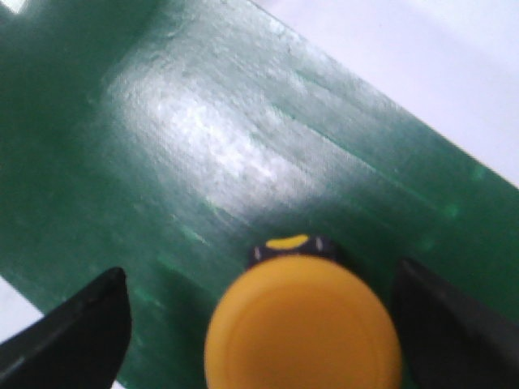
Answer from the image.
Sideways adjustment for the yellow button seen at (298, 323) (cm)? Answer in a sentence.

The side-to-side move that centers the gripper on the yellow button seen at (298, 323) is 0.7 cm right.

